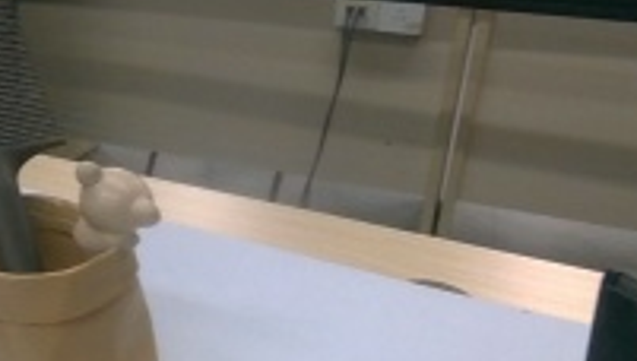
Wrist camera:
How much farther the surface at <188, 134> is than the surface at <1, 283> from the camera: 145 centimeters.
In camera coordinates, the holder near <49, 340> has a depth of 23 centimeters.
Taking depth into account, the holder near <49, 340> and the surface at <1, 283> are 3 centimeters apart.
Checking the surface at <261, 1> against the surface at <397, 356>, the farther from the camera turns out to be the surface at <261, 1>.
